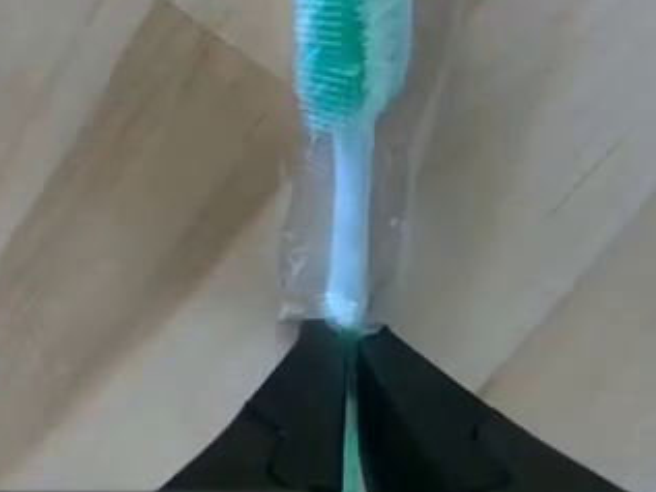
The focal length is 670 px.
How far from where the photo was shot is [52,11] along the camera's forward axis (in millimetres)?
90

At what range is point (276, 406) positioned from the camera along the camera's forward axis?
72mm

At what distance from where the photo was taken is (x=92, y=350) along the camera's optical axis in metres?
0.113

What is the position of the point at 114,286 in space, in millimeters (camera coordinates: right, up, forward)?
(-35, -7, 108)

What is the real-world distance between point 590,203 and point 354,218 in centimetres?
4.1

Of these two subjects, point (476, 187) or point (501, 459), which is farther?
point (476, 187)

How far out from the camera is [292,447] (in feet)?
0.209

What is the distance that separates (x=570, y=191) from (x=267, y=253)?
2.00 inches

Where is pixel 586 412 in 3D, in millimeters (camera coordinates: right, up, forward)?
(51, -33, 136)

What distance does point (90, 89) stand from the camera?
0.095 m

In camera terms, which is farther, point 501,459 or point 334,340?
point 334,340

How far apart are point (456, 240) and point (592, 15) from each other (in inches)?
1.57

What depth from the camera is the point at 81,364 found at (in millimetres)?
113

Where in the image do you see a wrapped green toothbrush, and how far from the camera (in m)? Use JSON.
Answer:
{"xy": [342, 89], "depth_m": 0.096}

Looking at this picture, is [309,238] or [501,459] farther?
[309,238]

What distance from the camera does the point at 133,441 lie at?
12.2 cm

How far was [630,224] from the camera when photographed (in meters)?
0.118

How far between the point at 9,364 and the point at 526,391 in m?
0.095
